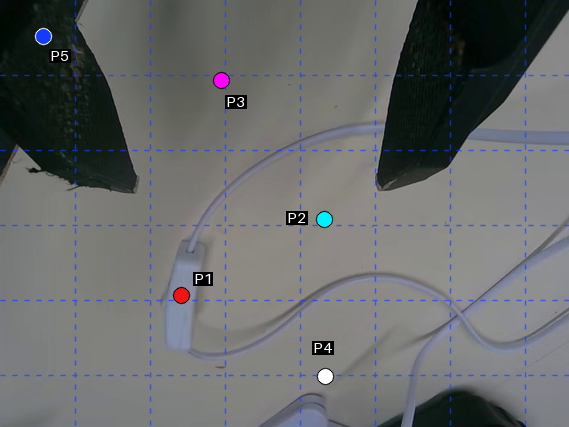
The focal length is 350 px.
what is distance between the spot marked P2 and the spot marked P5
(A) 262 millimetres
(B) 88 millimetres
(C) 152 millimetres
(C) 152 millimetres
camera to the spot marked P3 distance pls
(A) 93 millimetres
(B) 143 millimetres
(B) 143 millimetres
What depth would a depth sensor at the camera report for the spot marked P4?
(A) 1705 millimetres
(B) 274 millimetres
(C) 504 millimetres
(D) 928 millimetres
(B) 274 millimetres
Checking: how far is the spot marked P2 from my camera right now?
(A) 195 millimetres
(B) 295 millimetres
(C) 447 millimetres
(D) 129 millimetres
(A) 195 millimetres
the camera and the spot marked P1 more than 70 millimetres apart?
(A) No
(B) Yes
(B) Yes
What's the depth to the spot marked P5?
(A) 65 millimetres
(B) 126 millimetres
(A) 65 millimetres
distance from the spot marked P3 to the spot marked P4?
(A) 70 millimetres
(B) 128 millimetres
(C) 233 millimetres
(C) 233 millimetres
